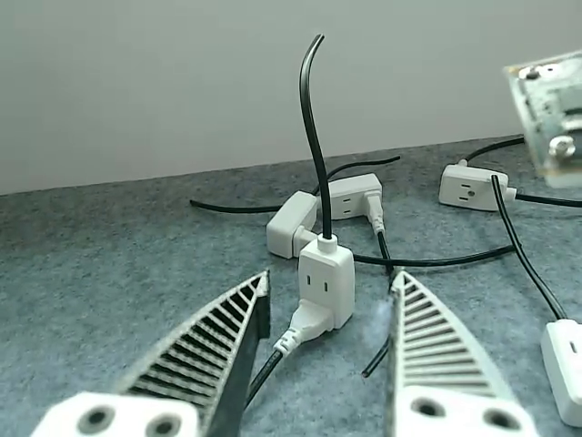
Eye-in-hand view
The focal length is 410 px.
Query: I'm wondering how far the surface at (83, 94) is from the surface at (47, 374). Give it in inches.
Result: approximately 10.8 in
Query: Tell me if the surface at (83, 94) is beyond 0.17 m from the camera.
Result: yes
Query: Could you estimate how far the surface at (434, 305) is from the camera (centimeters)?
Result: approximately 10.7 cm
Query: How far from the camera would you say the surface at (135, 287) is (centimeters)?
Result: approximately 29.0 cm
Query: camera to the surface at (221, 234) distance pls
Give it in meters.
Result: approximately 0.333 m
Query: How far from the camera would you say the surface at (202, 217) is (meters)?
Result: approximately 0.356 m
